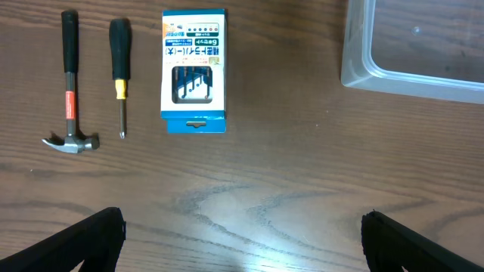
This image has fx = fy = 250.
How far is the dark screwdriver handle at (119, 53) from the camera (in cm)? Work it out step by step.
Actual size ≈ 7.6 cm
Edge pixels: (119, 19), (119, 78)
Apparent size = 78 − 19 = 59 px
Distance = focal length × actual size ÷ apparent size = 250 × 7.6 ÷ 59 = 32.2 cm
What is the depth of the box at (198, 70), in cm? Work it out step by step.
Actual size ≈ 7.5 cm
Edge pixels: (162, 70), (225, 71)
Apparent size = √((225 − 162)² + (71 − 70)²) = 63 px
Distance = focal length × actual size ÷ apparent size = 250 × 7.5 ÷ 63 = 29.8 cm
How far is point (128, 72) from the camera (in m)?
0.32
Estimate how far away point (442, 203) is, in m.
0.30
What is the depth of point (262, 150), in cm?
30.9
